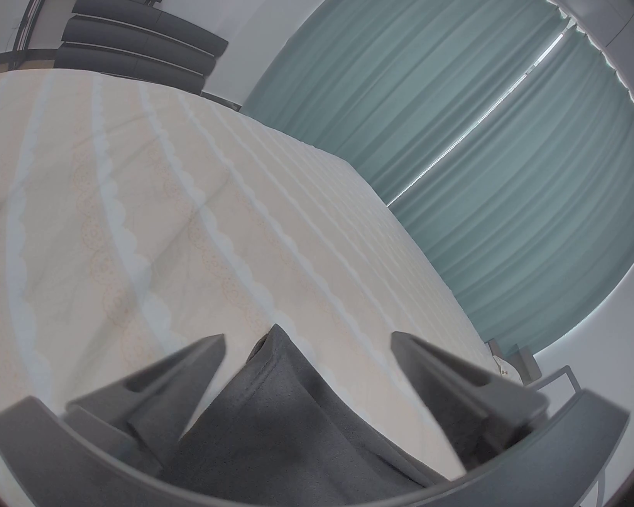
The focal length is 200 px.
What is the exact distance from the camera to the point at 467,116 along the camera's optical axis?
0.89m

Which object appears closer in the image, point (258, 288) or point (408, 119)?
point (258, 288)

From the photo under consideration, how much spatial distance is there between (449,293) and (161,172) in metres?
1.09

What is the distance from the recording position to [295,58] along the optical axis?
1235 millimetres

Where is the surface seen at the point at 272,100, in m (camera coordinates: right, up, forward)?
(-0.386, 1.353, 1.446)

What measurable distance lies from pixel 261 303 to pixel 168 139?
0.22 m

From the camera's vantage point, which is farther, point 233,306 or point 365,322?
point 365,322

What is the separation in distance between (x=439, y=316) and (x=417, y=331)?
22.2cm

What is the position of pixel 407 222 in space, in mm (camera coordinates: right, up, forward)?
(594, 199, 1238)

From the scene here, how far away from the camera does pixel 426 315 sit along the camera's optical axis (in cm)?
42.2

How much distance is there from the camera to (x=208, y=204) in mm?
176

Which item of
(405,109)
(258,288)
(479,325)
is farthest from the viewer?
(479,325)

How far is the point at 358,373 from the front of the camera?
0.18 m

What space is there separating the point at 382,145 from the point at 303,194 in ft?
3.74

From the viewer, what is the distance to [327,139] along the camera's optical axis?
134.6cm

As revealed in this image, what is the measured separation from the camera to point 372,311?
0.27 metres

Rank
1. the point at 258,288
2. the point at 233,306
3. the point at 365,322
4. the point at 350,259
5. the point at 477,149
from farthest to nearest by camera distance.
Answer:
the point at 477,149 → the point at 350,259 → the point at 365,322 → the point at 258,288 → the point at 233,306

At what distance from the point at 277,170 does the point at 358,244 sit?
0.20 meters

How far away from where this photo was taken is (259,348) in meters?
0.13

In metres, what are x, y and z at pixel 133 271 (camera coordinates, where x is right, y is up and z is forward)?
(-0.116, -0.014, 0.097)

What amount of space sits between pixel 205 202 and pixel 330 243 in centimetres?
18.7

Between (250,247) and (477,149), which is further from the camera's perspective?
(477,149)

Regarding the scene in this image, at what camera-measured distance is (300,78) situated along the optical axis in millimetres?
1284
